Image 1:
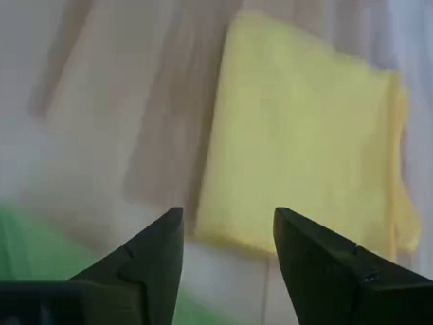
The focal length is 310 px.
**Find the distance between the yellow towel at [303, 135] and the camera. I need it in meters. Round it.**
Approximately 0.22 meters

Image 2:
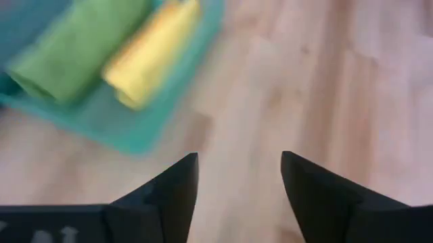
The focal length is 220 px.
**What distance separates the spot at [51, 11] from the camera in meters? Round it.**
Approximately 0.25 meters

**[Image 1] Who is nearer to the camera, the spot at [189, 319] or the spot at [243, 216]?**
The spot at [189, 319]

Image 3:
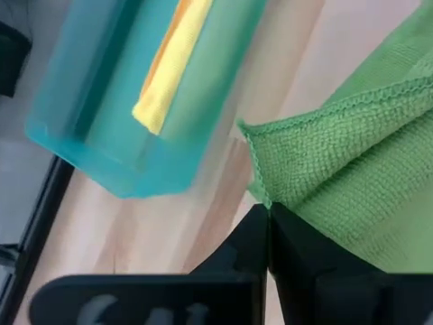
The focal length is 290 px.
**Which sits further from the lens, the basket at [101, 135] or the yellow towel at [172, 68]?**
The basket

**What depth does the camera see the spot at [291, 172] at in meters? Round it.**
Approximately 0.12 meters

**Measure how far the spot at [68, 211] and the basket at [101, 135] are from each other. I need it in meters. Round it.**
Approximately 0.10 meters

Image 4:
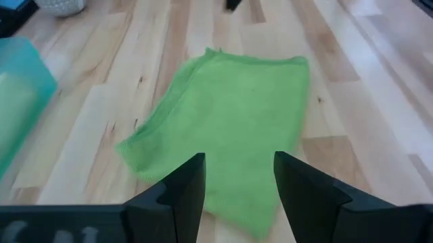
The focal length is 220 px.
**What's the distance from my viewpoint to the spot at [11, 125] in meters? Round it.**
Approximately 0.25 meters

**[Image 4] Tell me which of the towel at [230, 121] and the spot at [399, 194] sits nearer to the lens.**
The spot at [399, 194]

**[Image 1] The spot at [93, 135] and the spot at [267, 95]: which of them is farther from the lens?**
The spot at [267, 95]

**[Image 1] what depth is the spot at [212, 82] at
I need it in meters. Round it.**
Approximately 0.20 meters

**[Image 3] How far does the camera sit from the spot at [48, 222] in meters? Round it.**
Approximately 0.37 meters

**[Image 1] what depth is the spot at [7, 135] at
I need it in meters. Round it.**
Approximately 0.14 meters

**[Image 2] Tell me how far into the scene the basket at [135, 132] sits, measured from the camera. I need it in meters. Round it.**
Approximately 0.24 meters

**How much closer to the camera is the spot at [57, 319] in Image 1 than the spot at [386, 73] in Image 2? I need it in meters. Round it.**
0.26 meters

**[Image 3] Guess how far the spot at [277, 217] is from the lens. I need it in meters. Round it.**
Approximately 0.09 meters

